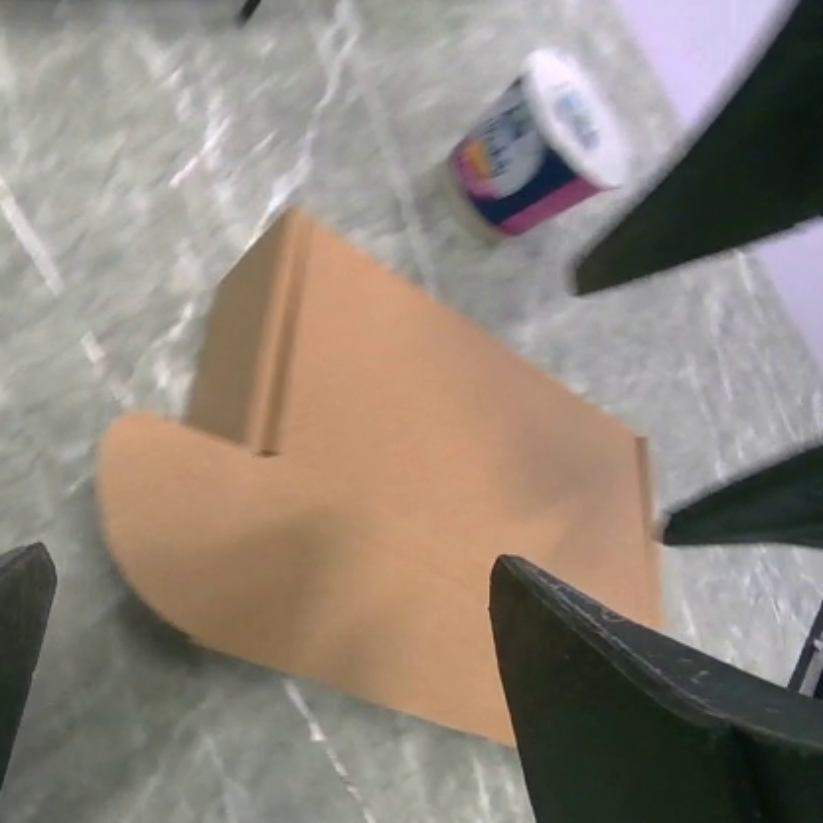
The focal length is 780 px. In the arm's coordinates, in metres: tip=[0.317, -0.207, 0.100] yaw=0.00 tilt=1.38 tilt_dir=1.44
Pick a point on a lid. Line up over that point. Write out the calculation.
Lid: at (579, 123)
Where the gripper would land: (170, 620)
Gap right in the picture ≈ 0.166 m
Gap up in the picture ≈ 0.256 m
Picture right, in the arm's axes = (cos(yaw), sin(yaw)) = (cos(0.00), sin(0.00)) = (1.000, 0.000)
Picture up, in the arm's axes = (-sin(yaw), cos(yaw)) = (0.000, 1.000)
Move = gap right × picture right + gap up × picture up = 0.166 × (1.000, 0.000) + 0.256 × (0.000, 1.000) = (0.166, 0.256) m
Target = tip + move = (0.317, -0.207) + (0.166, 0.256) = (0.483, 0.049) m
Distance to move = √(0.166² + 0.256²) = 0.305 m
Lined up before moving (within 0.02 m)? 0.305 ≥ 0.02, so no
